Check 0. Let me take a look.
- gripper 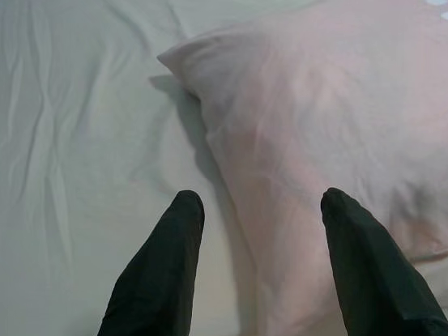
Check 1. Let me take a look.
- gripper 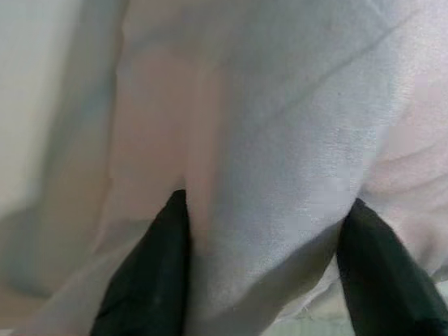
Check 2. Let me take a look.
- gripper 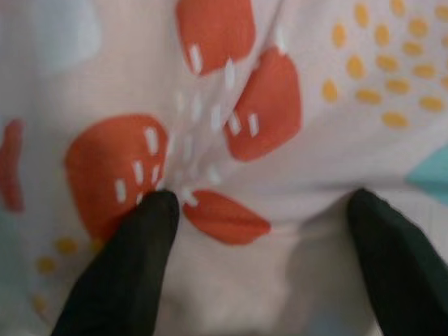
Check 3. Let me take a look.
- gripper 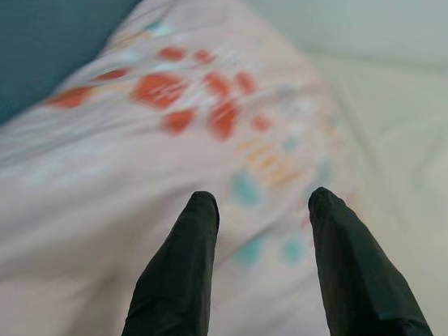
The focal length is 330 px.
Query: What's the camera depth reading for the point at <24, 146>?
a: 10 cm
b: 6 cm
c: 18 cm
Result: c
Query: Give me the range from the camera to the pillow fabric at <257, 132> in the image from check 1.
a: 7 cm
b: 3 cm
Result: a
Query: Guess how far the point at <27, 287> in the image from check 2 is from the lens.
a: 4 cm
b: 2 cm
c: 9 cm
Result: c
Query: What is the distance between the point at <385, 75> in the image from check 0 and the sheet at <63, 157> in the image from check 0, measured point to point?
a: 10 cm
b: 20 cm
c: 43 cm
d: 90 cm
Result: c
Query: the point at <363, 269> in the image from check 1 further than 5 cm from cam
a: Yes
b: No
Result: a
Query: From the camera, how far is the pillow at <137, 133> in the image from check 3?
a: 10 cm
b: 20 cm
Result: b
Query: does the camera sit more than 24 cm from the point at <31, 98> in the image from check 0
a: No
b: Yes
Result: b
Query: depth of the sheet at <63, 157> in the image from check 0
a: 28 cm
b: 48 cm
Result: b
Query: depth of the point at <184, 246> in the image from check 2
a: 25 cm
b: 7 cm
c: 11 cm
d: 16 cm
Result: c
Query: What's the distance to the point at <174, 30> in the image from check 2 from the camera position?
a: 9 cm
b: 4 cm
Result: a
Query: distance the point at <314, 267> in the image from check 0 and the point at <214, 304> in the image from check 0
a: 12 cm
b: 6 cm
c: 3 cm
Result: a
